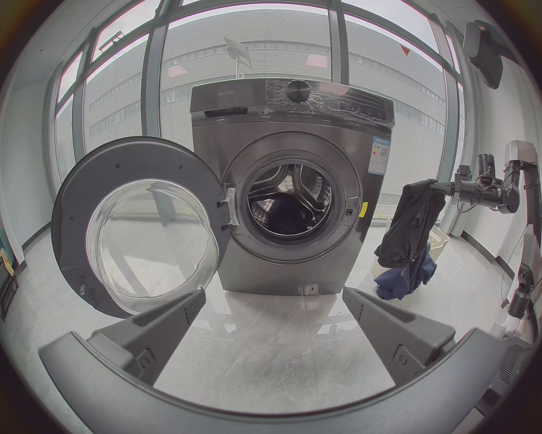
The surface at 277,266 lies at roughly 22 inches from the camera.
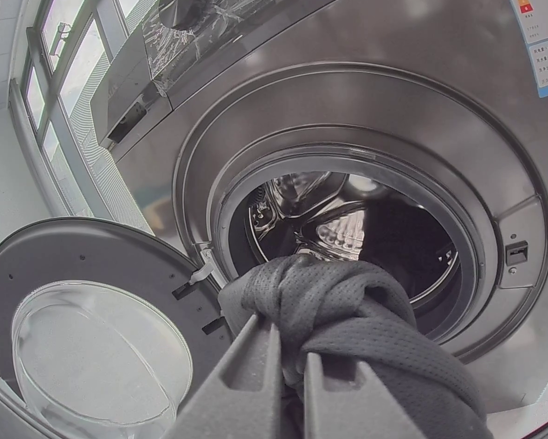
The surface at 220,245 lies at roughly 13 inches from the camera.
